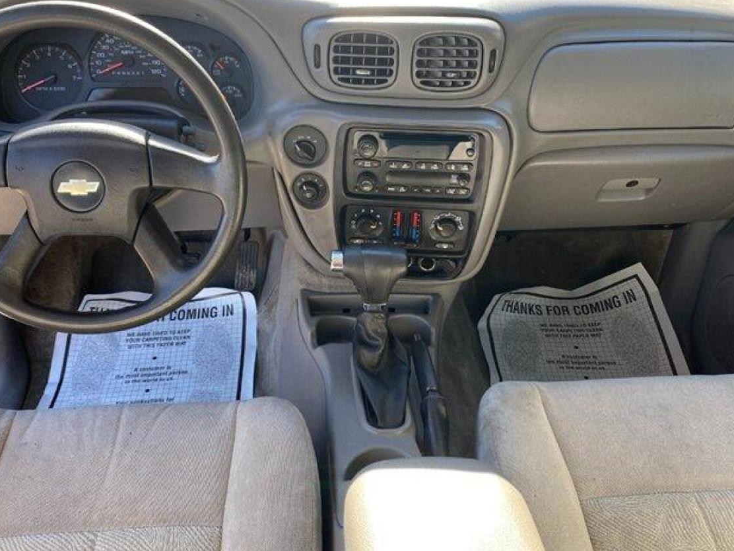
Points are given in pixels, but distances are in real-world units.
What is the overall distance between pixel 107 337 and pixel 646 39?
1314 mm

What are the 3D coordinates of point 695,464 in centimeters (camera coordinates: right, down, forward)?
(48, 27, 107)

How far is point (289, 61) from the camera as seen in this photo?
1191 millimetres

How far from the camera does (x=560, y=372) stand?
1.78m

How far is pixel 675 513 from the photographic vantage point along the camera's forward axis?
1.01m

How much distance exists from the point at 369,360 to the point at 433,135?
1.38ft

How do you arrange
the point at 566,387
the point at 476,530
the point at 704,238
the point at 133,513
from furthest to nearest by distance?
1. the point at 704,238
2. the point at 566,387
3. the point at 133,513
4. the point at 476,530

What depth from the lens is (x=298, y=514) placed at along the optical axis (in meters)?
0.95

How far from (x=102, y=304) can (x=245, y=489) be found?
1.00 m

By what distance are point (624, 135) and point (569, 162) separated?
0.11m

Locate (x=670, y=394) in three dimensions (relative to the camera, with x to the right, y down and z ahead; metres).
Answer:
(0.49, 0.19, 1.18)

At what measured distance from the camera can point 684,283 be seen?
1901mm

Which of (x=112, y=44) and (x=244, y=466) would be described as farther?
(x=112, y=44)

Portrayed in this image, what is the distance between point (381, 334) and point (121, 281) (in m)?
0.96

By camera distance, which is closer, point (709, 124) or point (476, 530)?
point (476, 530)

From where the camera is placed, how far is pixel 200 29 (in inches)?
48.5

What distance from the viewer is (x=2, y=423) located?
1.09 meters

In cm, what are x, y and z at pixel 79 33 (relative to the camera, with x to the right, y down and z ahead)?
(-51, -43, 124)

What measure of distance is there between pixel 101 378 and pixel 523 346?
1024mm

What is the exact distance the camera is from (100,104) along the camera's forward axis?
1.21 meters

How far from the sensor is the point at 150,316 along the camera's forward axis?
1040 millimetres

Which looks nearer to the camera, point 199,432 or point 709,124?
point 199,432

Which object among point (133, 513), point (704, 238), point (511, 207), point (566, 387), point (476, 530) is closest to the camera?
point (476, 530)
